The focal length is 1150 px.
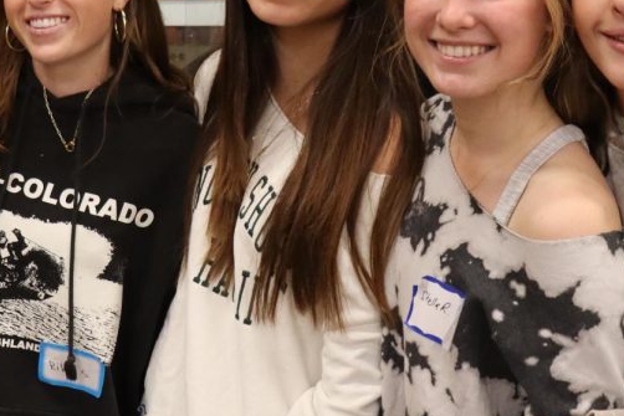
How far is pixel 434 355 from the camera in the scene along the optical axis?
54.2 inches

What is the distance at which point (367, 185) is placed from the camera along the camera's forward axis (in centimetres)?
149

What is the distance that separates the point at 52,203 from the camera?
166 cm

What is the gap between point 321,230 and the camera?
1.46m

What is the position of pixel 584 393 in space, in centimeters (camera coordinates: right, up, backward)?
(30, -20, -127)

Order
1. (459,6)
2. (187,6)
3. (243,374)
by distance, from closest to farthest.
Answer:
(459,6)
(243,374)
(187,6)

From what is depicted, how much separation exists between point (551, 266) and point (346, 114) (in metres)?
0.36

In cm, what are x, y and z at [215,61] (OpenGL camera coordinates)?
(-15, 23, -183)

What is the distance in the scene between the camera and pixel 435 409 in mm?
1371

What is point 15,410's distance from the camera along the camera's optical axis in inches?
64.8

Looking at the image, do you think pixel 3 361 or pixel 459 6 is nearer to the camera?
pixel 459 6

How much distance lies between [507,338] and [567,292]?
3.4 inches

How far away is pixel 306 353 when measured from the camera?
154 cm

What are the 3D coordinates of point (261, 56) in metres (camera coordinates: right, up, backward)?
(-0.07, 0.22, -1.66)

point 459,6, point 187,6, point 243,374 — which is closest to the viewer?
point 459,6

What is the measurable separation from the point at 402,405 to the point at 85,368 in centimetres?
48

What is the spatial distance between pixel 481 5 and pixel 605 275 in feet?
1.09

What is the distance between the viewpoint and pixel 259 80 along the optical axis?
166 centimetres

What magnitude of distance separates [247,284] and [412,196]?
26 cm

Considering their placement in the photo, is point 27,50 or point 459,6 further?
point 27,50

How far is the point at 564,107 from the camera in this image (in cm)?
143

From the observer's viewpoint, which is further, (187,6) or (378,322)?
(187,6)

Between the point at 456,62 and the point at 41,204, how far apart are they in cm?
67
